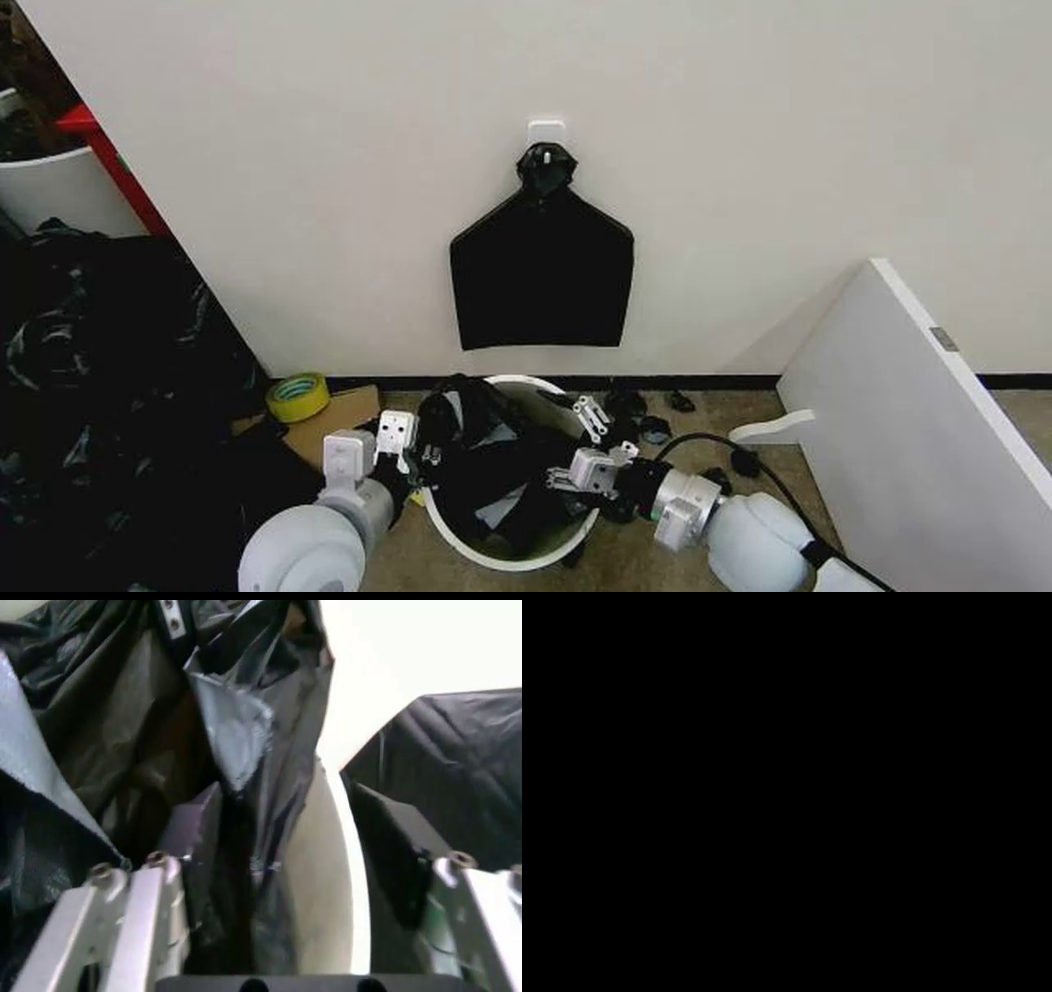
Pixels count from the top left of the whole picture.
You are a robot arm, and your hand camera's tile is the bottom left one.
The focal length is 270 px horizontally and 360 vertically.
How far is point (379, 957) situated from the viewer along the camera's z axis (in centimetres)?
32.1

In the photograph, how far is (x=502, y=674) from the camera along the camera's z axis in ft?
0.971

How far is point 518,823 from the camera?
0.260 metres

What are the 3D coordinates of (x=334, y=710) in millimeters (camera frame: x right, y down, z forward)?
(128, -109, 439)

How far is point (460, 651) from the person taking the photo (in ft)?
1.072

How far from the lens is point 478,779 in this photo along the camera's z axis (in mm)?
285

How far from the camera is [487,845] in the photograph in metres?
0.272

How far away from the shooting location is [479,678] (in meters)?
0.310

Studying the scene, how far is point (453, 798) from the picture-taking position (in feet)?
0.977

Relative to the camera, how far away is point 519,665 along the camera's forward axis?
28.8 cm
